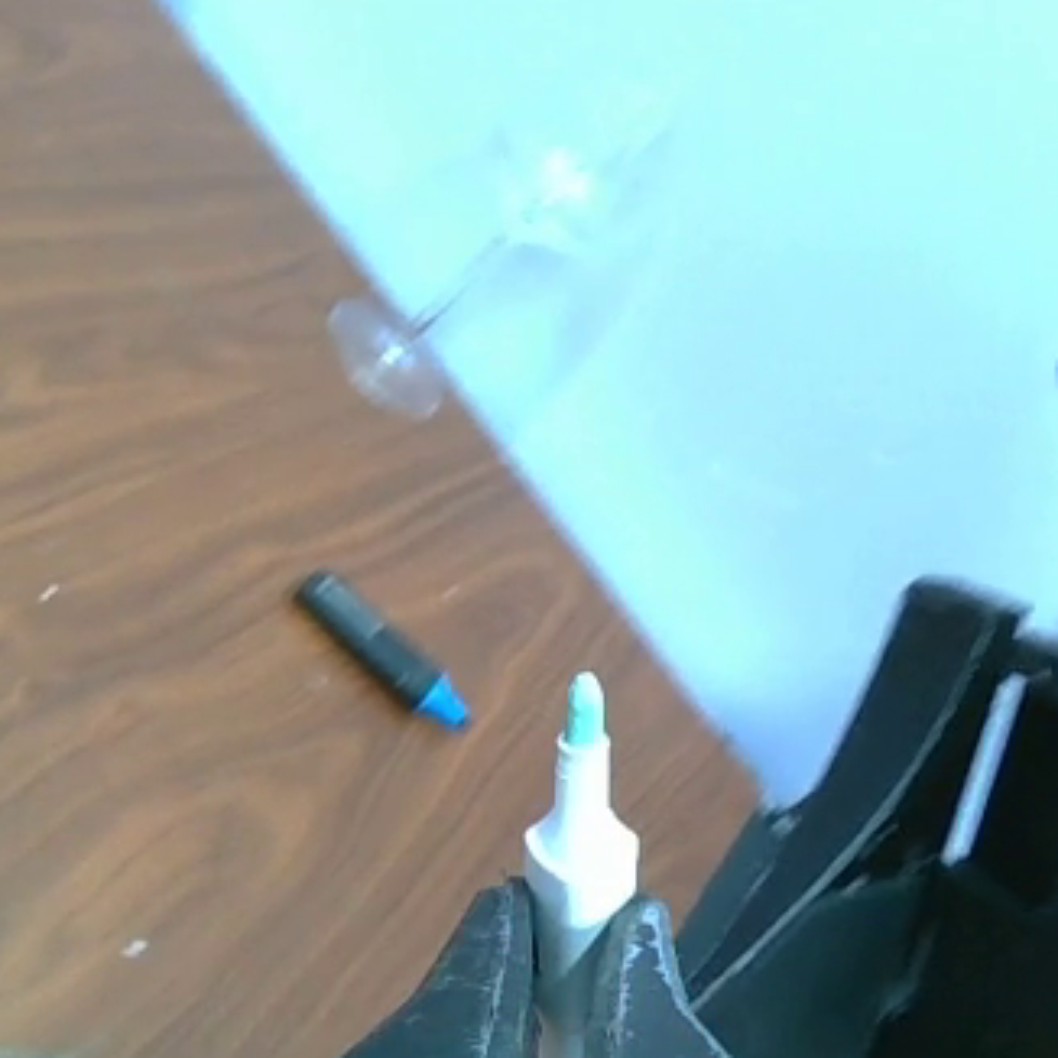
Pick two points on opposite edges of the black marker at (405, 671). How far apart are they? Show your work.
Actual size: about 9.5 cm
Edge pixels: (309, 576), (459, 725)
Apparent size = sqrt((459 - 309)^2 + (725 - 576)^2) = 211 px
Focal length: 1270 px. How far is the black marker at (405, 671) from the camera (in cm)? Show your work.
Distance from the camera = focal length * actual size / apparent size = 1270 * 9.5 / 211 = 57.2 cm
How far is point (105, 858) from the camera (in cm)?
41.8
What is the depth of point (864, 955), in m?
0.219
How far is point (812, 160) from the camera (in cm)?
72.2
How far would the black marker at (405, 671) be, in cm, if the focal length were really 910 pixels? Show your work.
Distance from the camera = focal length * actual size / apparent size = 910 * 9.5 / 211 = 41.0 cm
